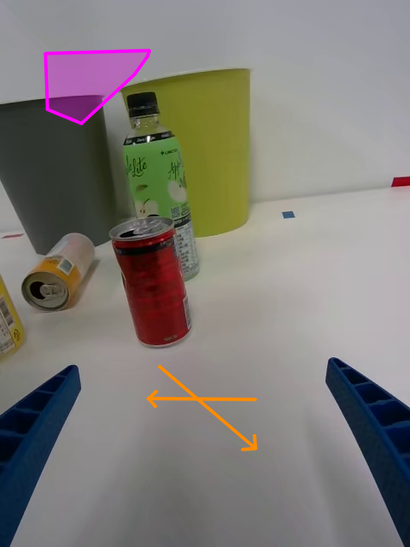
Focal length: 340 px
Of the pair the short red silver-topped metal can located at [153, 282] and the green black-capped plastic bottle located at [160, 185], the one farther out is the green black-capped plastic bottle.
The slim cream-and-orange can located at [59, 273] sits 15 inches from the camera.
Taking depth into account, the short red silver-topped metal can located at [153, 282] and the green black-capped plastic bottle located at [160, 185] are 5 inches apart.
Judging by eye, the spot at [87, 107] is 19 inches from the camera.
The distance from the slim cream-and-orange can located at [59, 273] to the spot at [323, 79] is 21 inches.
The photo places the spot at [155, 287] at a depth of 11 inches.
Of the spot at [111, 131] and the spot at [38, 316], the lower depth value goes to the spot at [38, 316].
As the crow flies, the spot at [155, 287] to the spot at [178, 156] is 6 inches.
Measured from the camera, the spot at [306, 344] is 11 inches away.
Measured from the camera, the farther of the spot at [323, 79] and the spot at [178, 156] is the spot at [323, 79].
